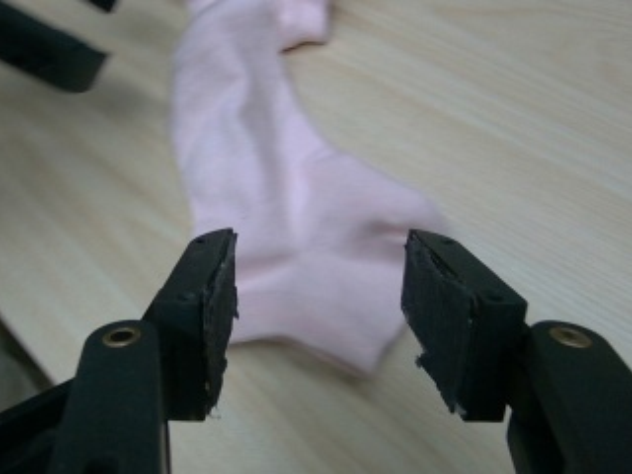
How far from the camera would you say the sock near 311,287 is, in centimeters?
The camera is 16.6 centimeters from the sock near 311,287.

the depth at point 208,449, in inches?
Point 208,449 sits about 5.8 inches away.

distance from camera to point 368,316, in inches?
6.3 inches or so.

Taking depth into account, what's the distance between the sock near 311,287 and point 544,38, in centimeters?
About 15.9 centimeters.

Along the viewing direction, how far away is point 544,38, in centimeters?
Looks like 20.5 centimeters.

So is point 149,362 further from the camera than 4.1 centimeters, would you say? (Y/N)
Y

